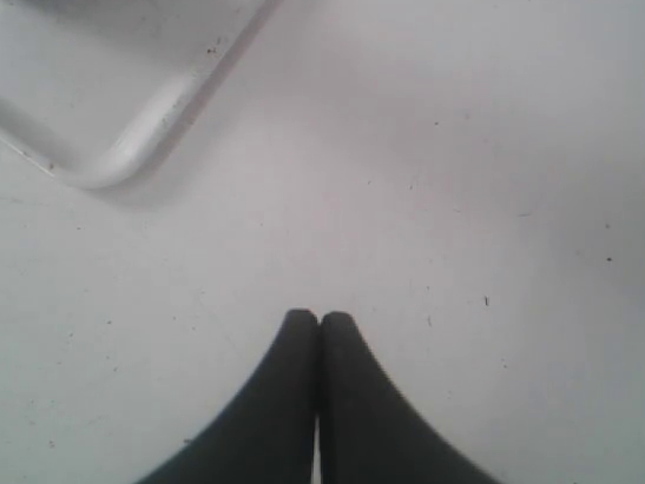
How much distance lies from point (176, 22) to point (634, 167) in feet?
0.873

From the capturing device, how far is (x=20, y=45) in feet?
0.974

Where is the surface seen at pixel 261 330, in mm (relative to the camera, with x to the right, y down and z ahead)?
(-32, 46, 309)

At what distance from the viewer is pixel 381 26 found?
317 mm

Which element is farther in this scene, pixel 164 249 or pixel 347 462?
pixel 164 249

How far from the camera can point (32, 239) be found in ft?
0.980

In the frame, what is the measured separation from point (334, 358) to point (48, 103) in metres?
0.263

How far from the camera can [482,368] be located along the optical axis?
1.049ft

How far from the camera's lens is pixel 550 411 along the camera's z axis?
32.3 cm

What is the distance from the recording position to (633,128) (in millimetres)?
330

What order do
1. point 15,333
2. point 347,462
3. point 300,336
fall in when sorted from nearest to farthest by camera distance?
point 347,462 < point 300,336 < point 15,333

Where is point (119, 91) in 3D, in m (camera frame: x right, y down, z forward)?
(-0.106, -0.079, 0.301)

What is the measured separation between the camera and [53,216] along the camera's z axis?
0.983 feet

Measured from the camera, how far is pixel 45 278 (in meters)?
0.299

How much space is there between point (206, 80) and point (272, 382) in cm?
24.9

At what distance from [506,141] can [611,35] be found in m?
0.089

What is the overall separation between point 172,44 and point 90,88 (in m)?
0.049

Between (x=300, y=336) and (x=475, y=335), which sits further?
(x=475, y=335)

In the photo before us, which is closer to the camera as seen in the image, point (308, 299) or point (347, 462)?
point (347, 462)

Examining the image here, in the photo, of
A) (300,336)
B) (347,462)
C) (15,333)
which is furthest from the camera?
(15,333)

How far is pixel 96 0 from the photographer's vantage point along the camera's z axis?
0.300 meters

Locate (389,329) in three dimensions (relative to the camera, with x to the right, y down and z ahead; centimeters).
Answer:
(3.6, 4.6, 31.5)

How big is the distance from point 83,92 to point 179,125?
52mm
